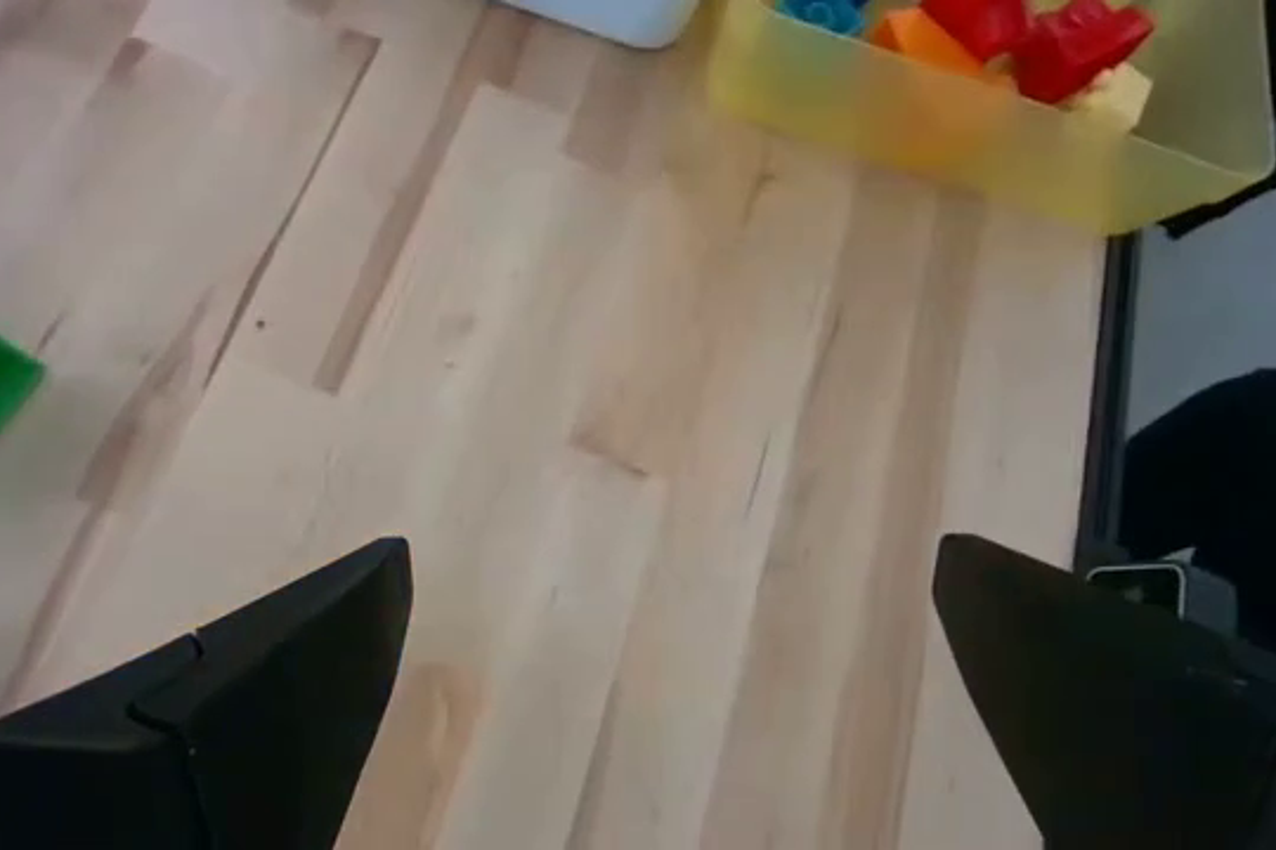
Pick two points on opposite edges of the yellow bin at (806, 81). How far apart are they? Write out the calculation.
Real size ≈ 22.8 cm
Opposite edges: (745, 116), (1270, 116)
Apparent size = 1270 - 745 = 525 px
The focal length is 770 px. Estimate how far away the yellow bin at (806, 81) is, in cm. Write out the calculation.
Distance = focal length · real size / apparent size = 770 · 22.8 / 525 = 33.4 cm
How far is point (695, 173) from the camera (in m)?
0.345
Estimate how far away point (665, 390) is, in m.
0.315
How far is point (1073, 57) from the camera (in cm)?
36.9
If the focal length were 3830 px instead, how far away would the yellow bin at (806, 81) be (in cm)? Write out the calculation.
Distance = focal length · real size / apparent size = 3830 · 22.8 / 525 = 166.3 cm
